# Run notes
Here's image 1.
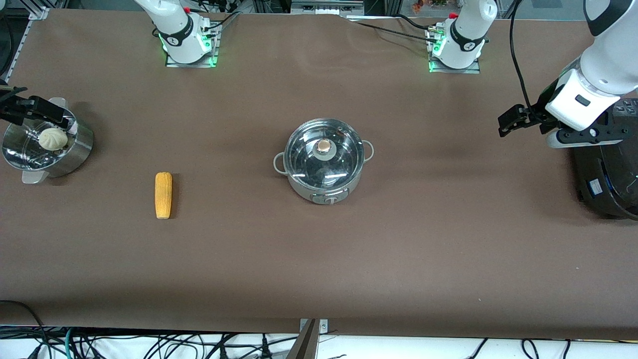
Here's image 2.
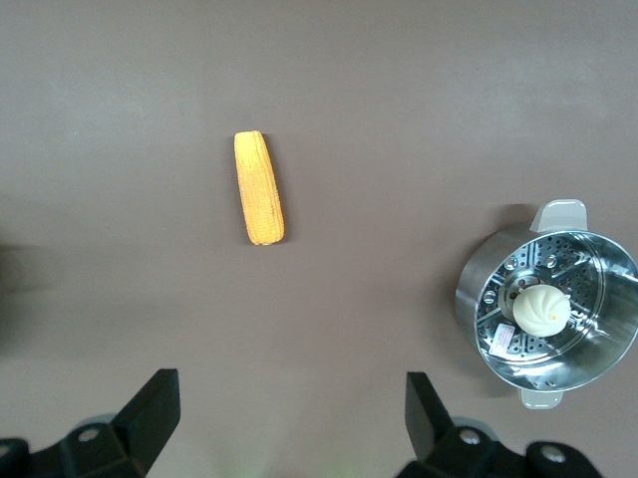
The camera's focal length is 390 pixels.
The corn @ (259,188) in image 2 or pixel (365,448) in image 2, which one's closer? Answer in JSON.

{"value": "corn @ (259,188) in image 2"}

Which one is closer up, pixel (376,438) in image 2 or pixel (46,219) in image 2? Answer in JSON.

{"value": "pixel (46,219) in image 2"}

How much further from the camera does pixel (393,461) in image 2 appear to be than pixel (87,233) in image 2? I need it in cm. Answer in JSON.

{"value_cm": 10.4}

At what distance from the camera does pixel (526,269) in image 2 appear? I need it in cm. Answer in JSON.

{"value_cm": 58.6}

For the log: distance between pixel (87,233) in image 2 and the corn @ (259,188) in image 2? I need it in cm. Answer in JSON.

{"value_cm": 27.3}

